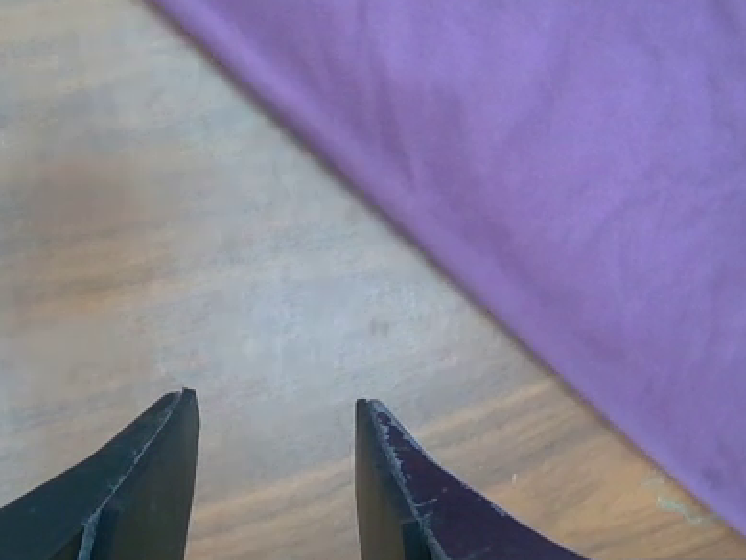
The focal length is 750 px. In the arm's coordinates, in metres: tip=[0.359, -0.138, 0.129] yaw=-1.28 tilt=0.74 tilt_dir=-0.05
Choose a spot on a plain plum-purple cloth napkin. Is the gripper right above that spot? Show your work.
Plain plum-purple cloth napkin: at (578, 43)
Spot straight below the gripper: (191, 309)
Error right in the picture ≈ 0.149 m
Error up in the picture ≈ 0.095 m
Picture right, in the arm's axes = (cos(yaw), sin(yaw)) = (cos(-1.28), sin(-1.28)) = (0.287, -0.958)
Picture up, in the arm's axes = (-sin(yaw), cos(yaw)) = (0.958, 0.287)
Move = error right × picture right + error up × picture up = 0.149 × (0.287, -0.958) + 0.095 × (0.958, 0.287) = (0.134, -0.115) m
Goal = tip + move = (0.359, -0.138) + (0.134, -0.115) = (0.493, -0.253) m
Length of the move = √(0.134² + (-0.115)²) = 0.177 m
Lined up (within 0.02 m)? 0.177 ≥ 0.02, so no
